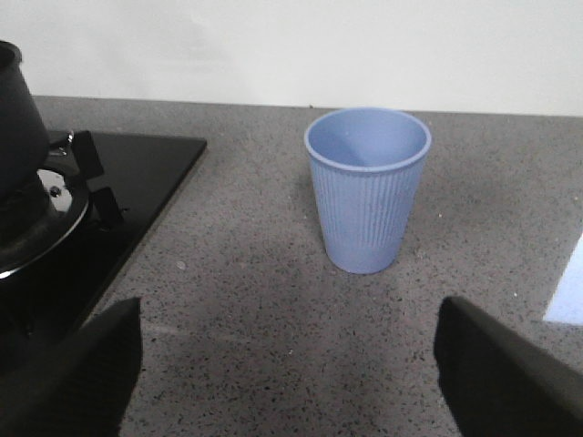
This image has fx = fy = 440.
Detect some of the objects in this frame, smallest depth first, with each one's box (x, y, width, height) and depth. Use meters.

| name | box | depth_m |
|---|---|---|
| blue plastic cup | [304, 107, 127, 166] | 0.329 |
| black pot | [0, 41, 49, 160] | 0.341 |
| black gas stove | [0, 132, 206, 242] | 0.438 |

